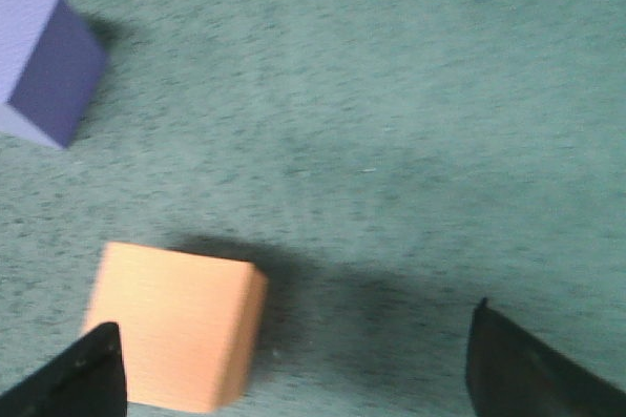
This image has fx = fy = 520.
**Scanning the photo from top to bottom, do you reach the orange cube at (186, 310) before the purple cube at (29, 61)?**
No.

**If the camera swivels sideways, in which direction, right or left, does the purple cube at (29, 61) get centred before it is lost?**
Left.

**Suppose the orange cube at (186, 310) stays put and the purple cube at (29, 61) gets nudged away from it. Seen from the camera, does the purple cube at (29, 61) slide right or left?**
Left.

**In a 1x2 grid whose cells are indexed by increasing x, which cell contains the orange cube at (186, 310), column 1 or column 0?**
Column 0.

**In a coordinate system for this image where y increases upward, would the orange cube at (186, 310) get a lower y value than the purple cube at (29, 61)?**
Yes.

